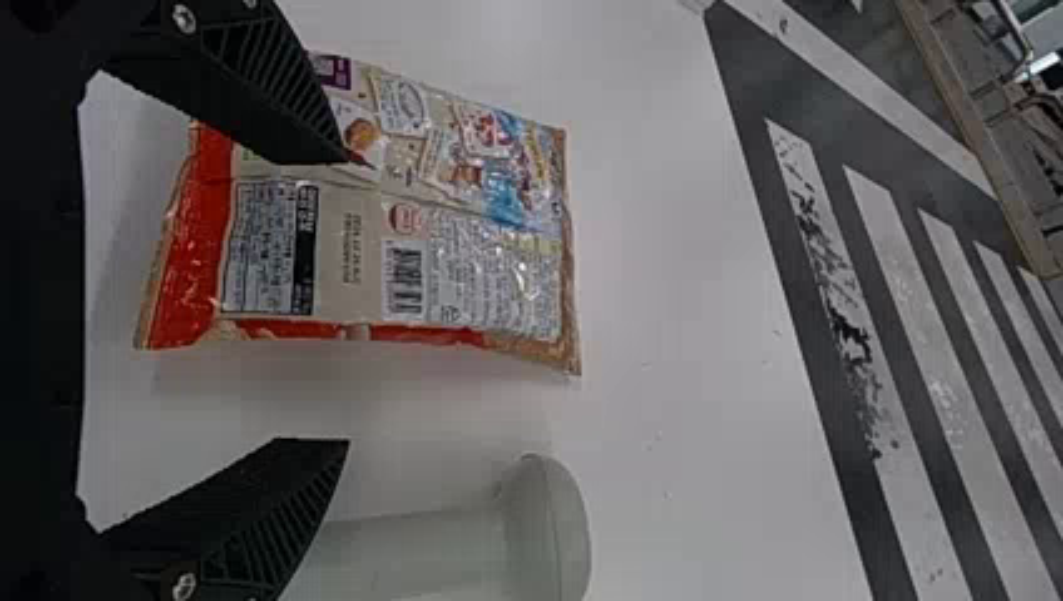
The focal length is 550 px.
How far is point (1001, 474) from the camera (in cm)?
262.4
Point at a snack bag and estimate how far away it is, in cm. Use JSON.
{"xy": [404, 244], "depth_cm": 26.1}
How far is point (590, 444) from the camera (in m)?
0.332
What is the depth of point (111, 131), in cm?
25.2
